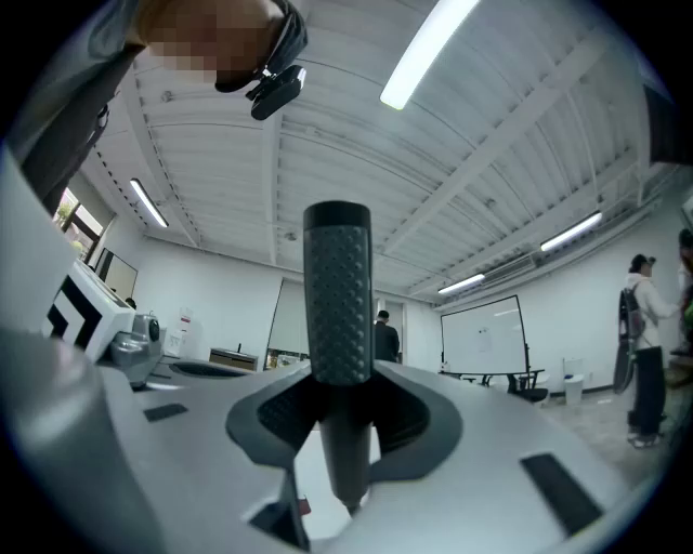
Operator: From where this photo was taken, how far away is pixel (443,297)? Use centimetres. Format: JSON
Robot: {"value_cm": 450}
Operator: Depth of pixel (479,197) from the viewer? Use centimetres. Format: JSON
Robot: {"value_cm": 163}
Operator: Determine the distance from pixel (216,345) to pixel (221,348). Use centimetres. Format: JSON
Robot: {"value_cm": 23}
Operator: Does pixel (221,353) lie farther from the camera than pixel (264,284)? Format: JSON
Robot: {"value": false}
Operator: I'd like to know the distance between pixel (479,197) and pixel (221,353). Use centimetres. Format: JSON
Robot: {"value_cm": 437}
